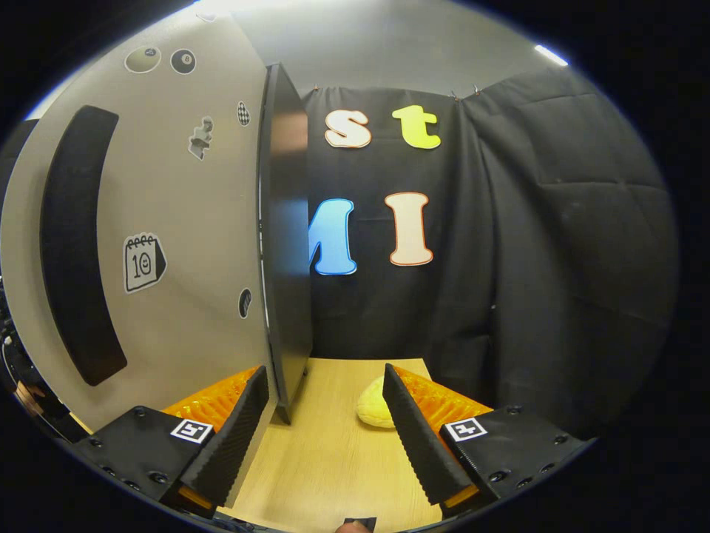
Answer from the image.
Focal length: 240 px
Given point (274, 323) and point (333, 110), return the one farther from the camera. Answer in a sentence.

Point (333, 110) sits farther back.

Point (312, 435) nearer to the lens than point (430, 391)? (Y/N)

N

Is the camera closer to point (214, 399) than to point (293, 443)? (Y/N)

Y

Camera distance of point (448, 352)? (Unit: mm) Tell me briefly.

Somewhere near 801 mm.

